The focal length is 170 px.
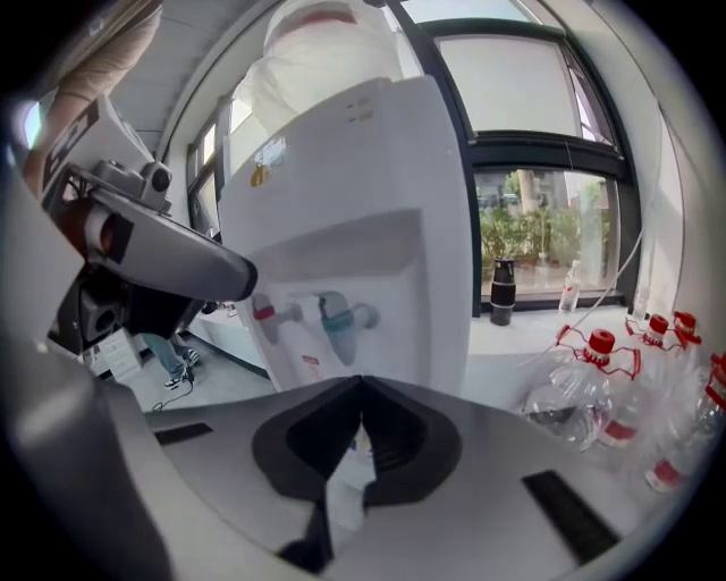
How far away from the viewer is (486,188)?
575mm

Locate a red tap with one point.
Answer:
(266, 309)

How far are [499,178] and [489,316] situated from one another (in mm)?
591

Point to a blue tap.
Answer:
(337, 318)

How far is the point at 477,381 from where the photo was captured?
432 millimetres

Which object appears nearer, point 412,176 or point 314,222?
point 412,176

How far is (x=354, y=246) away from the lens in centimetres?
12.8

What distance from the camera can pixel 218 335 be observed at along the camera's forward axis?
117.8cm

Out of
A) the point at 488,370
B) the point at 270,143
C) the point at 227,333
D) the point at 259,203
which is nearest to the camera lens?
the point at 270,143

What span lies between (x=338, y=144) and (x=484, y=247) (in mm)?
790

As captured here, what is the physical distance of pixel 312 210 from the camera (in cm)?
11.4

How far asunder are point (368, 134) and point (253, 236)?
0.142m

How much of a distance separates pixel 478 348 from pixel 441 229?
513mm

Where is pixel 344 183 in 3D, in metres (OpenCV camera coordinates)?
(-0.013, -0.068, 0.098)

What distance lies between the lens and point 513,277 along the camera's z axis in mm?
475

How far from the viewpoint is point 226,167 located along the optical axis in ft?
3.436

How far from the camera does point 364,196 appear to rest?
0.096m

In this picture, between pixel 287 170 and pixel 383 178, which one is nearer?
pixel 383 178

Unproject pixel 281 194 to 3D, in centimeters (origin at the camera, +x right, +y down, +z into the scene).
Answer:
(-7.2, -8.3, 12.8)
